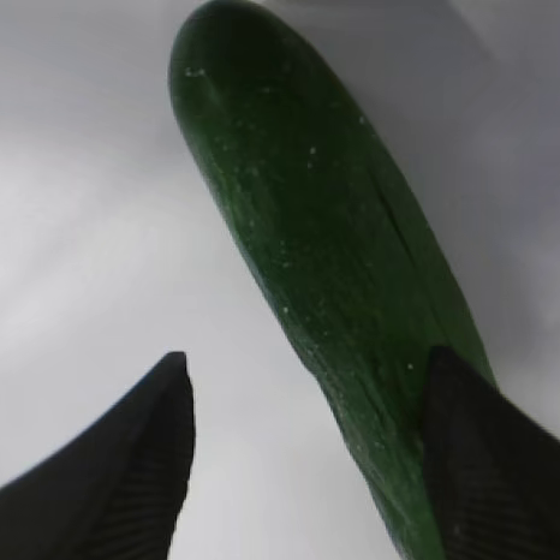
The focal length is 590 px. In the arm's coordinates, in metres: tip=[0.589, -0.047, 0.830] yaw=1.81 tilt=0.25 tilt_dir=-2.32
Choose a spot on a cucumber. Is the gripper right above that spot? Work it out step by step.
Cucumber: pixel (320, 275)
Where the gripper would land: (326, 313)
Offset right in the image ≈ 0.004 m
Offset up in the image ≈ 0.025 m
Image right, in the arm's axes = (cos(yaw), sin(yaw)) = (cos(1.81), sin(1.81)) = (-0.237, 0.972)
Image up, in the arm's axes = (-sin(yaw), cos(yaw)) = (-0.972, -0.237)
Move = offset right · image right + offset up · image up = 0.004 · (-0.237, 0.972) + 0.025 · (-0.972, -0.237) = (-0.025, -0.002) m
New position = tip + move = (0.589, -0.047) + (-0.025, -0.002) = (0.564, -0.049) m
Distance to move = √((-0.025)² + (-0.002)²) = 0.025 m
Lined up (within 0.02 m)? 0.025 ≥ 0.02, so no
